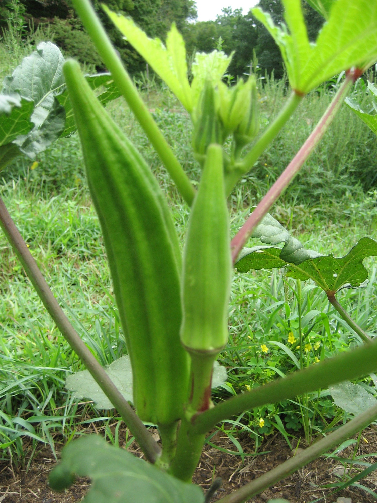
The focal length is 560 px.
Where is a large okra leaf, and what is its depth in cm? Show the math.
Location: (119, 380)
Opposite edges: (65, 386), (225, 371)
Apparent size = √((225 − 65)² + (386 − 371)²) = 161 px
Actual size ≈ 10.7 cm
Depth = focal length × actual size / apparent size = 560 × 10.7 / 161 = 37.2 cm
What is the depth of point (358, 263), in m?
0.37
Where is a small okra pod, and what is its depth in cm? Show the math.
Location: (207, 263)
Opposite edges: (203, 350), (213, 143)
Apparent size = √((213 − 203)² + (350 − 143)²) = 207 px
Actual size ≈ 8.1 cm
Depth = focal length × actual size / apparent size = 560 × 8.1 / 207 = 21.9 cm
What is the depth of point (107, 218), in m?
0.25
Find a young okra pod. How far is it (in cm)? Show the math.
Location: (136, 254)
Opposite edges: (76, 63), (174, 420)
Apparent size = √((174 − 76)² + (420 − 63)²) = 370 px
Actual size ≈ 16.8 cm
Depth = focal length × actual size / apparent size = 560 × 16.8 / 370 = 25.4 cm
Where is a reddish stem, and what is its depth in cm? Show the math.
Location: (292, 167)
Opposite edges: (232, 257), (357, 72)
Apparent size = √((357 − 232)² + (257 − 72)²) = 223 px
Actual size ≈ 9.9 cm
Depth = focal length × actual size / apparent size = 560 × 9.9 / 223 = 24.9 cm
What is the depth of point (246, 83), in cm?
22.2
